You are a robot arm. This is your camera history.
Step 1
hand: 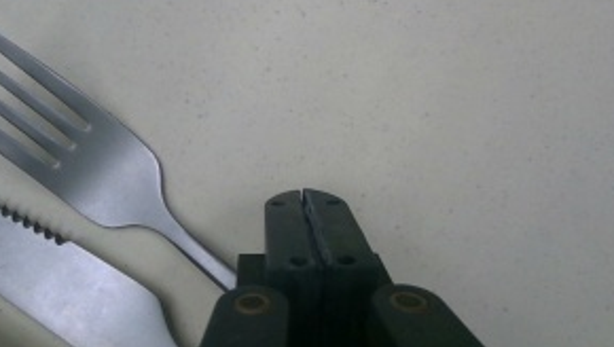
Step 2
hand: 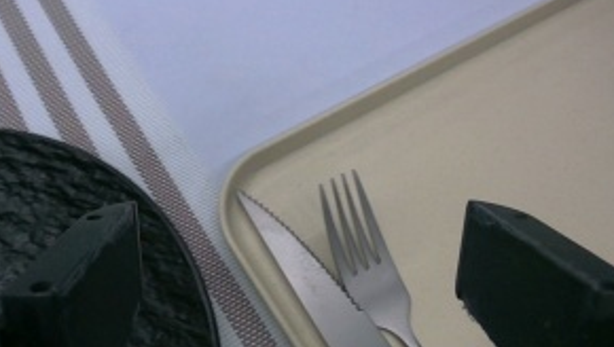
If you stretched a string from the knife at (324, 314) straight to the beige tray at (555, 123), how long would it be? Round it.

16 cm

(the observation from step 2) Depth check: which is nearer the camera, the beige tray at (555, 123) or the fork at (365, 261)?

the fork

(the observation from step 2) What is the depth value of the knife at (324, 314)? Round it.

18 cm

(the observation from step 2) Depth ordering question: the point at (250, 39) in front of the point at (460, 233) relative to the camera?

no

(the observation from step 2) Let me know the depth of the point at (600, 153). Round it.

25 cm

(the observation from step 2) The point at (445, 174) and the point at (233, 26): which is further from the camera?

the point at (233, 26)

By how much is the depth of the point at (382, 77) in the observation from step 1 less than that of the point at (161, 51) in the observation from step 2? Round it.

12 cm

